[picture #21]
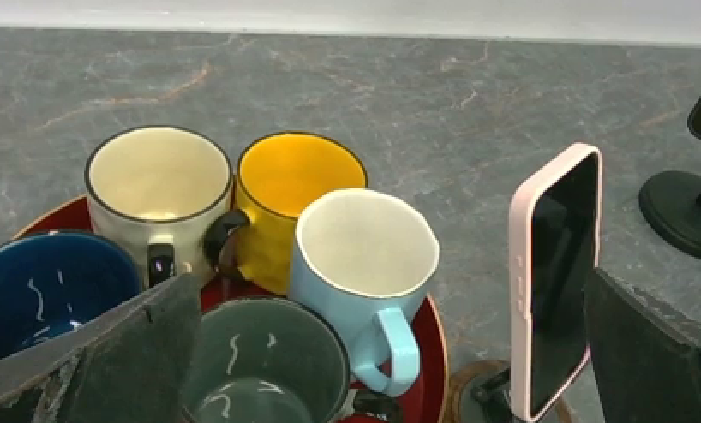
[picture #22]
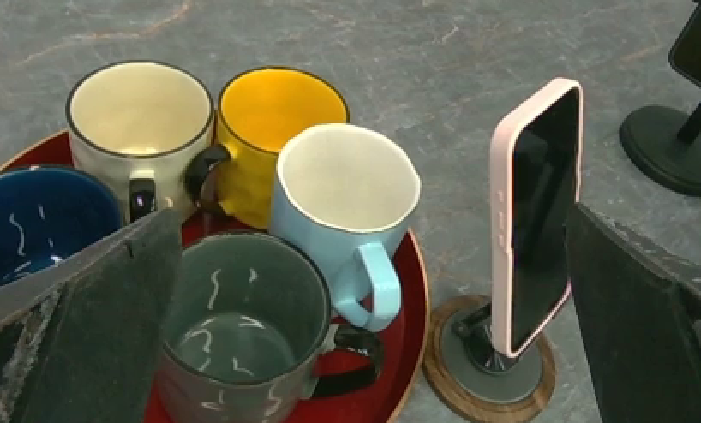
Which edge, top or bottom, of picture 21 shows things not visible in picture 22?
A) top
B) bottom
A
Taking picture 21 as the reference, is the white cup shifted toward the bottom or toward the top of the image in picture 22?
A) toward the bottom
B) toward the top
B
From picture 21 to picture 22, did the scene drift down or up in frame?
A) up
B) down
A
